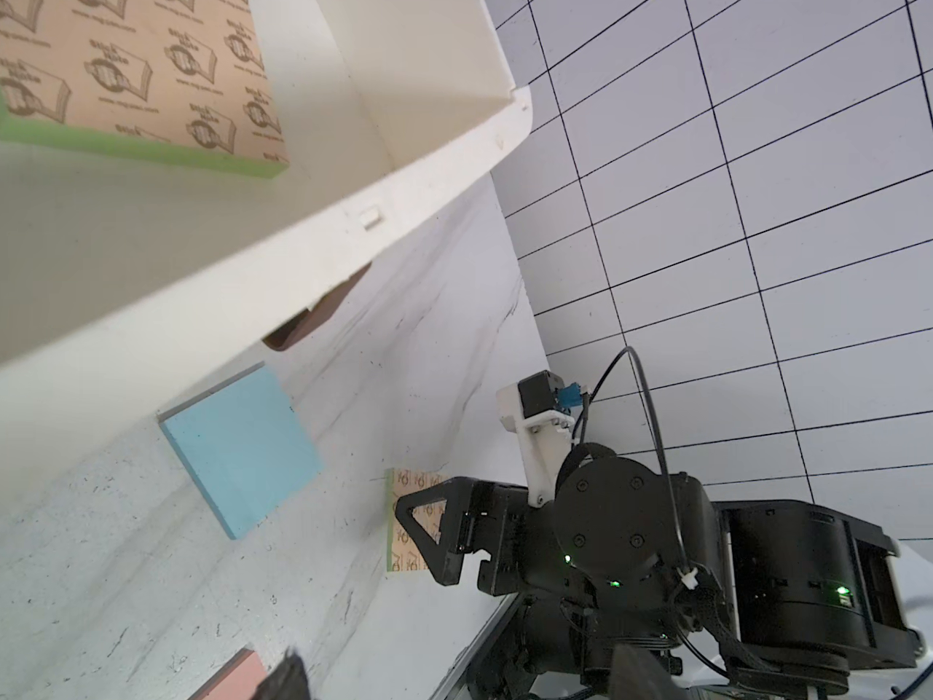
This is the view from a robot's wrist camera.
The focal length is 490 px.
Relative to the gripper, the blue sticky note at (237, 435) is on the left.
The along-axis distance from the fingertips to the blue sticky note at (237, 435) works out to 0.202m.
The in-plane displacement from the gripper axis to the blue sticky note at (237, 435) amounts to 0.135m left and 0.074m down.
